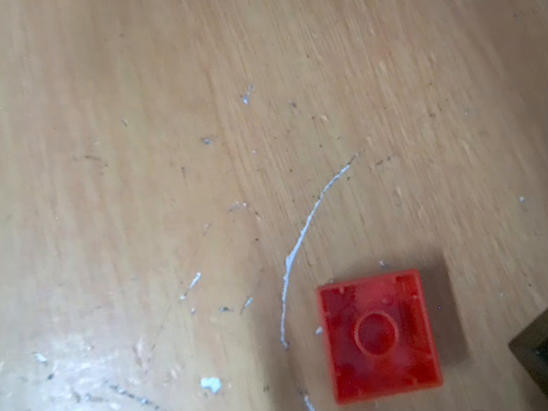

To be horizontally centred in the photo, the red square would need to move left.
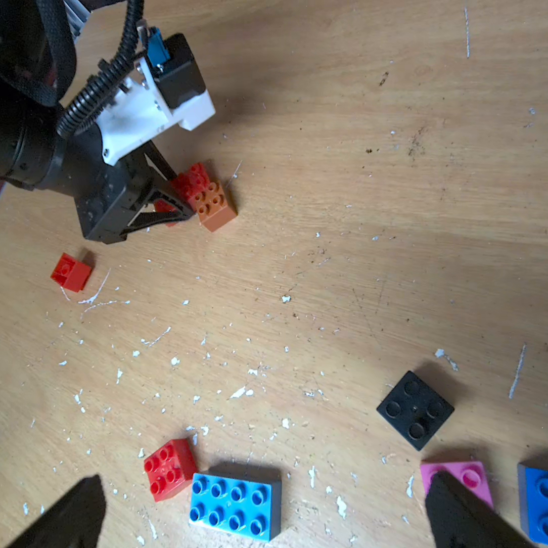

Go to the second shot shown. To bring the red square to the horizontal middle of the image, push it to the right.
